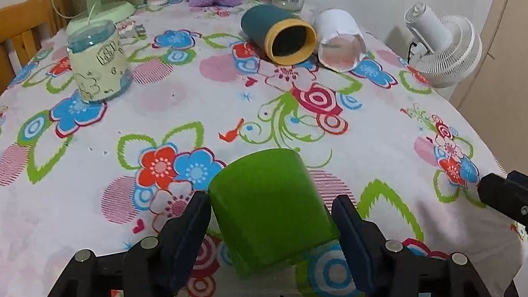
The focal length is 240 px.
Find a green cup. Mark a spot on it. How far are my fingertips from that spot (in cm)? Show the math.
Where the fingertips would meet: pixel (268, 196), depth ≈ 13.1 cm
Green cup: pixel (272, 215), depth ≈ 9.1 cm
Forward = object depth − fingertip depth = 9.1 − 13.1 = -4.0 cm
Right of the fingertips ≈ 0.1 cm
Down from the fingertips ≈ -0.3 cm
Distance = √(forward² + right² + down²) = √((-4.0)² + 0.1² + (-0.3)²) = 4.0 cm
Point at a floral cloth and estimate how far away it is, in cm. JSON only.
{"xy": [80, 172], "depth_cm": 14.6}
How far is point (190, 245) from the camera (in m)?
0.081
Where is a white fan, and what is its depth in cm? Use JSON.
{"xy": [447, 51], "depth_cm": 55.8}
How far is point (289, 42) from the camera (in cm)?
30.9
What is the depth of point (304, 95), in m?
0.246
